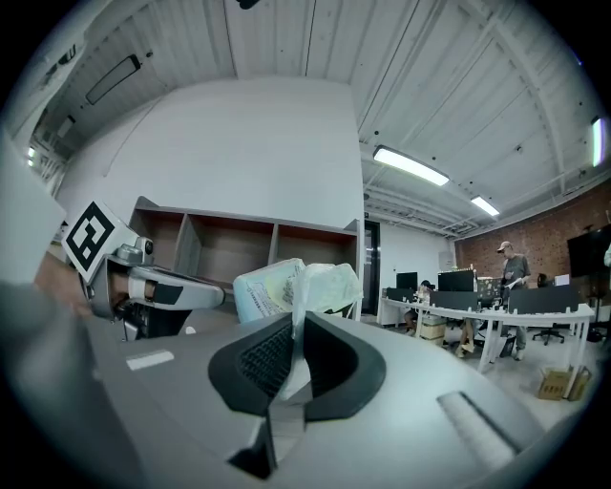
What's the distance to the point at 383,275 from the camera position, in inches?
129.9 inches.
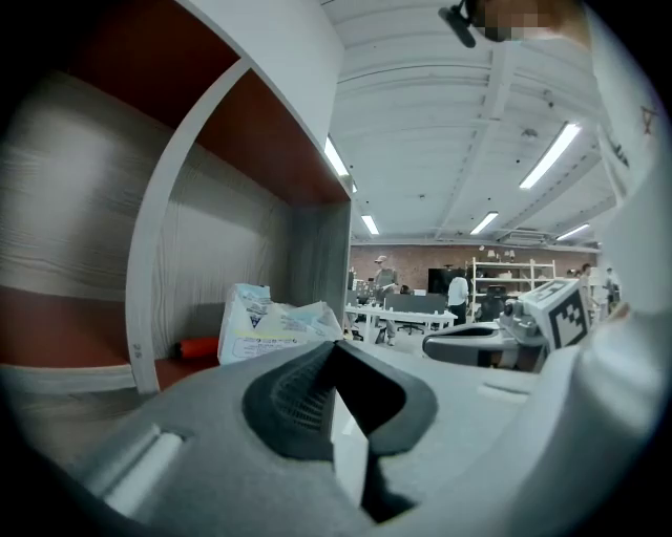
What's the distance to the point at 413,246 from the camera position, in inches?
172.1 inches.
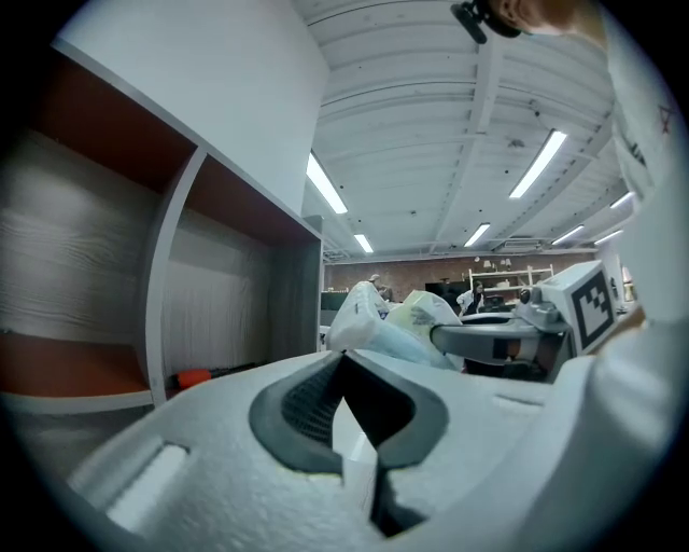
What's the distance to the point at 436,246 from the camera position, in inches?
164.6 inches.
